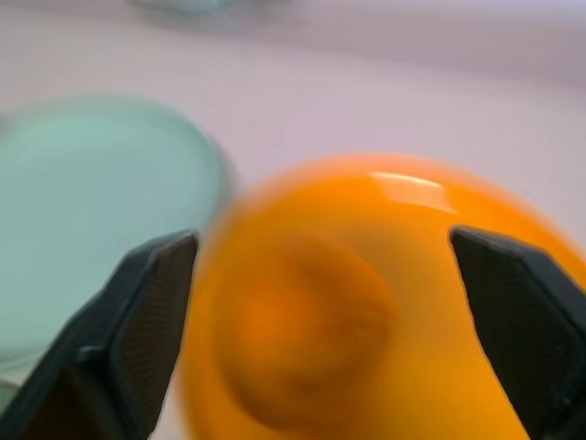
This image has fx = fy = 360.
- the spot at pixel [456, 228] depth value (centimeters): 10.0
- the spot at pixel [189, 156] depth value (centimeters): 24.6
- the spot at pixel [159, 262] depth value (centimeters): 7.5
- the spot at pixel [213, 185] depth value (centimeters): 22.6
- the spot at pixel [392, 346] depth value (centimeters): 15.4
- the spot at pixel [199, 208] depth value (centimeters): 21.6
